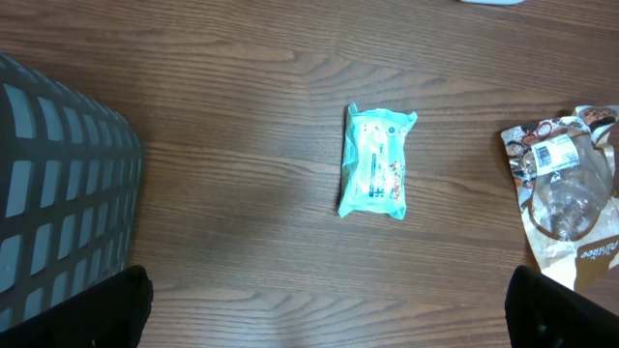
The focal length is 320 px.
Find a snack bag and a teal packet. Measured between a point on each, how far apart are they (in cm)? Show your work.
Snack bag: at (559, 148), depth ≈ 36.8 cm
Teal packet: at (379, 127), depth ≈ 35.3 cm
Gap across the image ≈ 21.9 cm
Depth gap = 36.8 − 35.3 = 1.5 cm
Total distance = √(gap across the image² + depth gap²) = √(21.9² + 1.5²) = 22.0 cm
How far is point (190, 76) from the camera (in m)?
0.350
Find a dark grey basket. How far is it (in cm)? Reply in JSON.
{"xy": [72, 158], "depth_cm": 18.0}
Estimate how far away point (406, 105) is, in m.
0.379
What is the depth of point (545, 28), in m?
0.392
